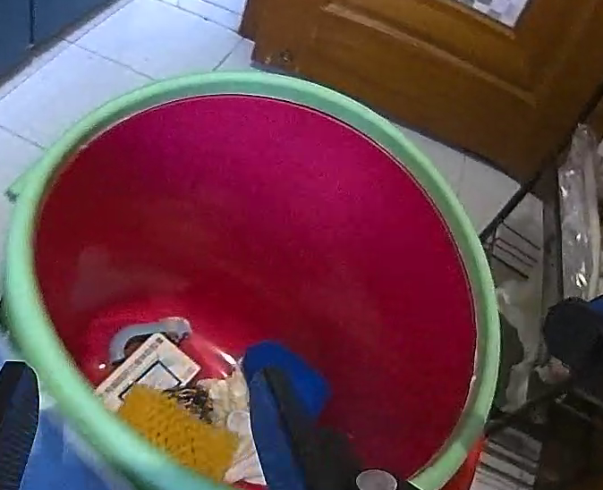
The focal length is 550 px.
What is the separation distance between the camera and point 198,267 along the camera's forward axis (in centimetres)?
41.1

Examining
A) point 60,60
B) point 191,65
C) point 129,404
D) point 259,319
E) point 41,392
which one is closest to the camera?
point 41,392

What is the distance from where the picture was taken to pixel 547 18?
3.132 ft

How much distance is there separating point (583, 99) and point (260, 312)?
3.157 ft

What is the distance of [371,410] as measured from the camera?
36.3 cm

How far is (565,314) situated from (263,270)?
0.900 ft

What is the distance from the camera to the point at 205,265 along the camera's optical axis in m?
0.41

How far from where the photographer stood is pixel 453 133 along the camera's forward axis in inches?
47.06

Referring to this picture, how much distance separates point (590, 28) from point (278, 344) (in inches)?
36.81

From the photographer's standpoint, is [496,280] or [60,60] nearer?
[496,280]

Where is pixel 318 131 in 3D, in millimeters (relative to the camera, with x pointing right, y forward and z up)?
(11, 331, 68)

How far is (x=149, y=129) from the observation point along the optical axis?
0.950 ft

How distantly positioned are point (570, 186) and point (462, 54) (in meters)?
0.45

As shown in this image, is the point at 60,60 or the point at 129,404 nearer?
the point at 129,404

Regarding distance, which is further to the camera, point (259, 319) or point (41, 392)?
point (259, 319)

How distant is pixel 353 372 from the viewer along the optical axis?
1.275 ft

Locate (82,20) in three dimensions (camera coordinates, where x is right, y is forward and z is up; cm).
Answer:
(-47.8, 111.6, 52.2)

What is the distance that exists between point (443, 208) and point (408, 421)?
0.12 meters

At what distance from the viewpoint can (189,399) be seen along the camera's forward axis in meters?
0.40

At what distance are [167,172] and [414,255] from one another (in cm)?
15.8

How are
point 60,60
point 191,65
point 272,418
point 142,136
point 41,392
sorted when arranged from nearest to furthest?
point 272,418 < point 41,392 < point 142,136 < point 60,60 < point 191,65

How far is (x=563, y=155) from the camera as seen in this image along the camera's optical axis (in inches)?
31.70

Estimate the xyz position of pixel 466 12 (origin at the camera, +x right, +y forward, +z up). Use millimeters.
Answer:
(348, 988, 441)
